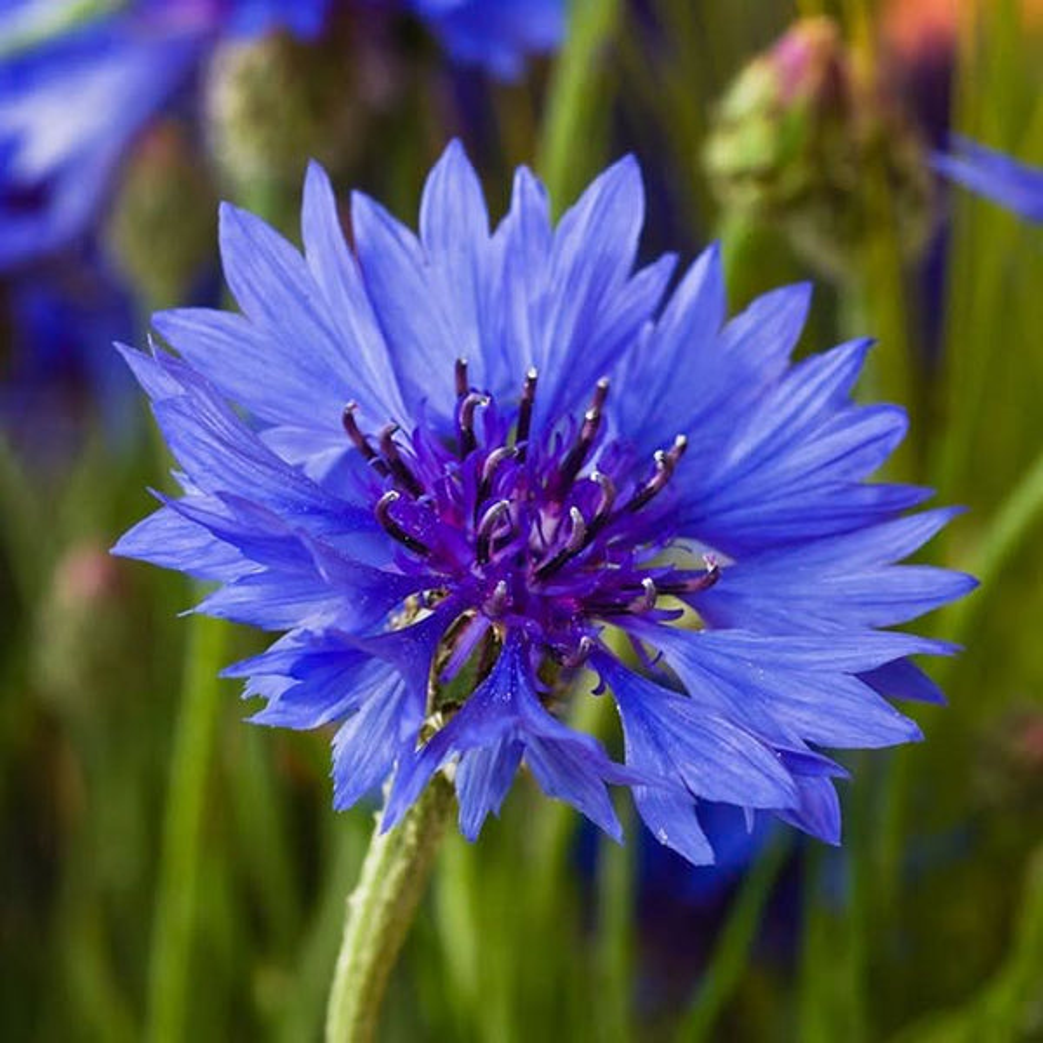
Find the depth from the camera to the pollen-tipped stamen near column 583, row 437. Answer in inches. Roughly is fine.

~5 in

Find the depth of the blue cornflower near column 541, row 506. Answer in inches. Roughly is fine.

~6 in

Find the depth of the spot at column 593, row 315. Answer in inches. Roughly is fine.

~5 in

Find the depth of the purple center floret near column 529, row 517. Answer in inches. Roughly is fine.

~5 in

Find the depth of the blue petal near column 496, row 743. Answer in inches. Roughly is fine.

~5 in

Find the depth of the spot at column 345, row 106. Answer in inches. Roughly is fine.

~8 in

